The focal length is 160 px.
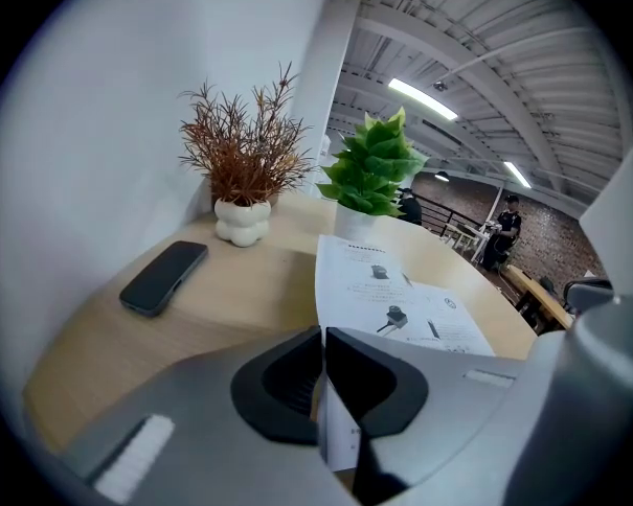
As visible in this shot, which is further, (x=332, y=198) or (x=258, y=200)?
(x=332, y=198)

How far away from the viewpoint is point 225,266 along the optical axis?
0.742 feet

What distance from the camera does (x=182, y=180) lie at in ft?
0.867

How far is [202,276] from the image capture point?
0.197 meters

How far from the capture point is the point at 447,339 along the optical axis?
0.161 metres

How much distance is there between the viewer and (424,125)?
2587mm

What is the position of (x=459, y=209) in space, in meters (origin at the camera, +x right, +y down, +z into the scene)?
(4.228, -1.273, 3.591)

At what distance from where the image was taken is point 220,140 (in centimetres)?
16.2

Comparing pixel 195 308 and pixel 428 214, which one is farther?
pixel 428 214

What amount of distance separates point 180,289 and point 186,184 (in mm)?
257

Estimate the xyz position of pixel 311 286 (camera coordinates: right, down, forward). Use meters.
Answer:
(-0.008, 0.051, 0.232)

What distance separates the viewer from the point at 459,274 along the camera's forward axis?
0.385 m

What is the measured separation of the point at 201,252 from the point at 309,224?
29.1 centimetres

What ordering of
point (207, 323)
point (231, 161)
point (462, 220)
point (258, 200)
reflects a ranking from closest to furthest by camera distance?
point (207, 323), point (231, 161), point (258, 200), point (462, 220)

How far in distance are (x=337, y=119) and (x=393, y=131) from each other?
17.821 feet

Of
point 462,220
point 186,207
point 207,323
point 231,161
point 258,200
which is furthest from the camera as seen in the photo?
point 462,220

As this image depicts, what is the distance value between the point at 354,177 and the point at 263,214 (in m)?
0.193

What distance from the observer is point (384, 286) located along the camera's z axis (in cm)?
18.0

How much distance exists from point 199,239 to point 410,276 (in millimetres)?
437

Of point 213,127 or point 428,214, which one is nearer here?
point 213,127

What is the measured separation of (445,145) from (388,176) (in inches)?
191.60

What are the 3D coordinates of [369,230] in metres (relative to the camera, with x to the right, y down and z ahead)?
(0.119, -0.050, 0.340)

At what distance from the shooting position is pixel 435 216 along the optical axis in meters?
3.641
